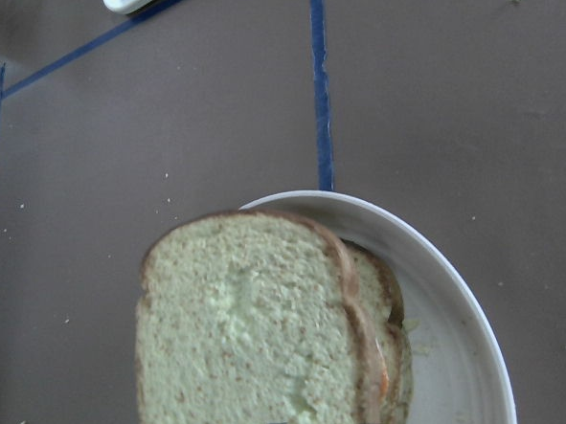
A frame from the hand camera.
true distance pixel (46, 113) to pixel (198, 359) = 34.7 cm
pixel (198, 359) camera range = 20.1 cm
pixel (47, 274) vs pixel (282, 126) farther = pixel (47, 274)
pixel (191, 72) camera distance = 33.2 cm
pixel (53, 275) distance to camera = 38.6 cm
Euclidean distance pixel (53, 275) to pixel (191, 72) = 21.4 cm
